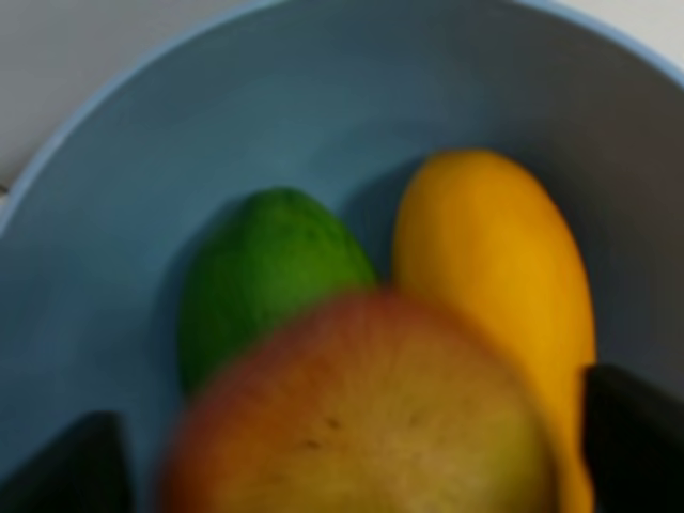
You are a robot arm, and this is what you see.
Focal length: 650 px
What distance is there between the spot at x=114, y=64 and the spot at x=630, y=22 in centimeters? Answer in a sentence. -> I get 20.7 cm.
Quick sanity check: the spot at x=36, y=438 more than 20 cm out from the camera? Answer yes or no. -> No
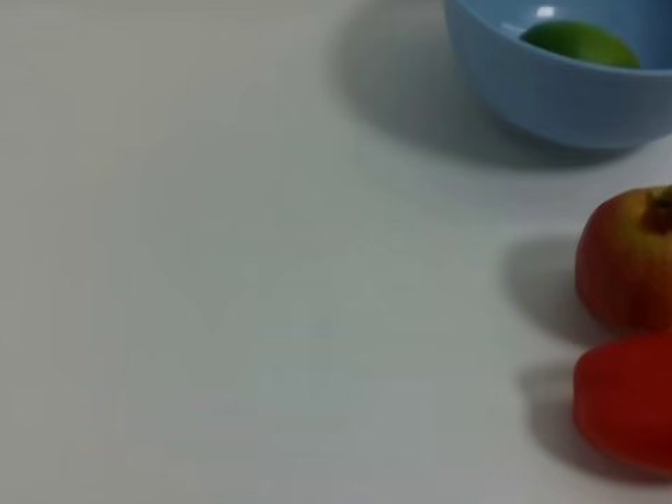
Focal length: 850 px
What distance is there between the spot at x=596, y=402 and the spot at x=2, y=273 in centimeters? Answer in a sentence. -> I get 30.1 cm.
Quick sanity check: the spot at x=2, y=273 more than 30 cm out from the camera? Answer yes or no. -> Yes
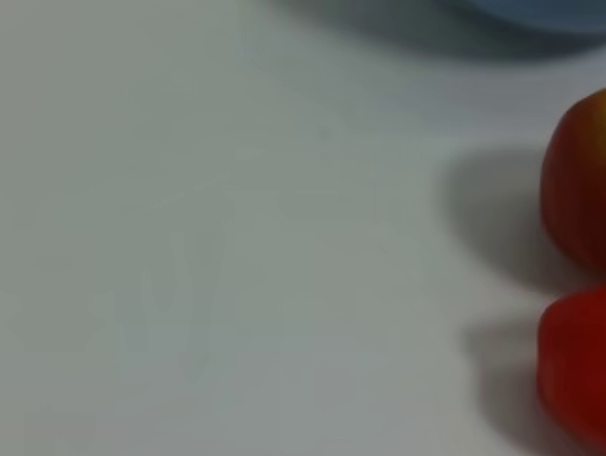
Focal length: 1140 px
What distance is there between the spot at x=475, y=179 and the spot at x=420, y=306 in centimeters? Answer in a sentence. -> I get 7.1 cm.
Quick sanity check: the spot at x=420, y=306 more than 30 cm out from the camera? Answer yes or no. -> Yes
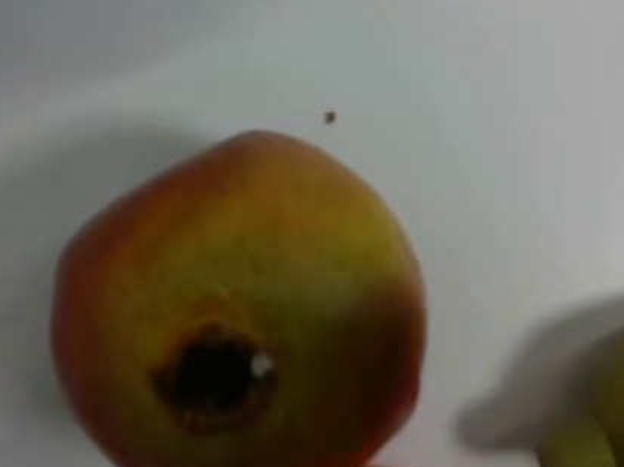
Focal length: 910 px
What distance is there between the spot at x=155, y=389 and the spot at x=599, y=212 in centimeters? Answer in a sentence. -> I get 12.2 cm.
Quick sanity check: the spot at x=499, y=119 more than 32 cm out from the camera? Answer yes or no. -> No
